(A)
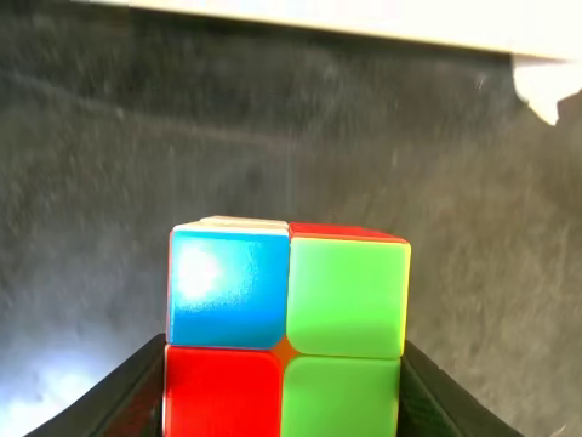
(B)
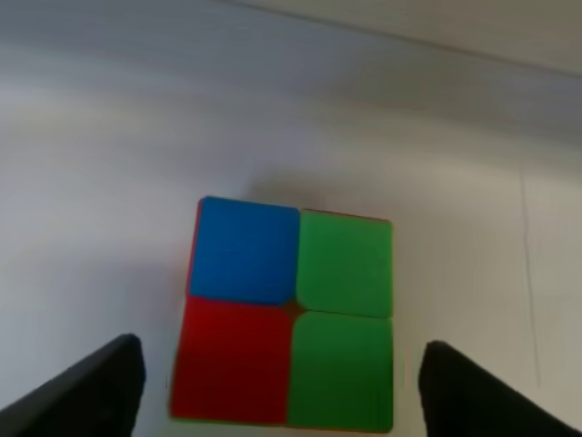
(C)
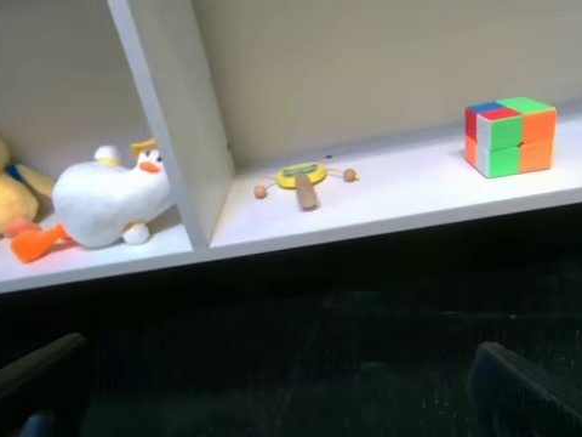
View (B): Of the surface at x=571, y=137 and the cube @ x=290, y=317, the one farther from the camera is the surface at x=571, y=137.
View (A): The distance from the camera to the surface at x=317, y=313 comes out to 8.0 cm.
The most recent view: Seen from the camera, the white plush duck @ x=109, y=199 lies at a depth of 32.7 cm.
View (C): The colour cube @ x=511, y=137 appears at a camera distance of 31.3 cm.
